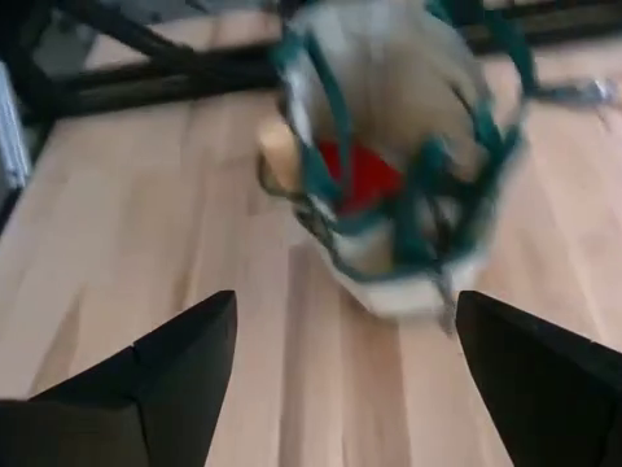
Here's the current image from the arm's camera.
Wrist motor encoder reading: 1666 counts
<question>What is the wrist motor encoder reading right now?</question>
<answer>The wrist motor encoder reads 1666 counts.</answer>
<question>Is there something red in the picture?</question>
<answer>Yes, there is.</answer>
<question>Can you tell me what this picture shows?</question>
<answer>A blurry view past two dark gripper fingers shows a pale, open bag-like container with green trim and something red inside, on a light wooden surface.</answer>
<question>The point at column 1, row 293 is how far from the camera? No need to be exact.</question>
<answer>403 mm</answer>
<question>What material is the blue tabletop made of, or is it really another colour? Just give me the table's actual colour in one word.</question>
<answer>Tan</answer>
